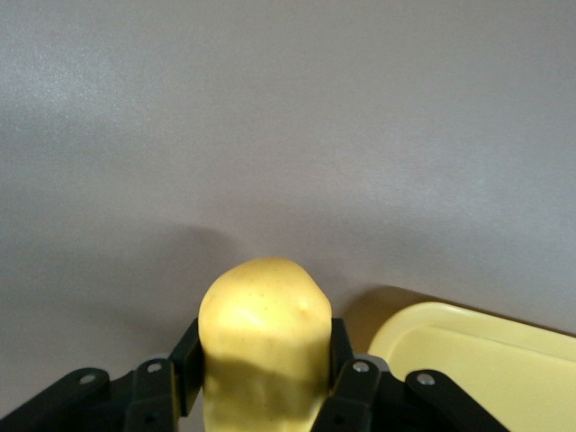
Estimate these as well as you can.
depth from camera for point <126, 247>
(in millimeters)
198 millimeters
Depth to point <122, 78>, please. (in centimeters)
18.7 centimeters
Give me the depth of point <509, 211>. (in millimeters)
228 millimeters
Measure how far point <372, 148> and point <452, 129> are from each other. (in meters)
0.054 meters
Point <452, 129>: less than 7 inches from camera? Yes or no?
no
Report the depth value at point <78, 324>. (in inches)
7.8 inches
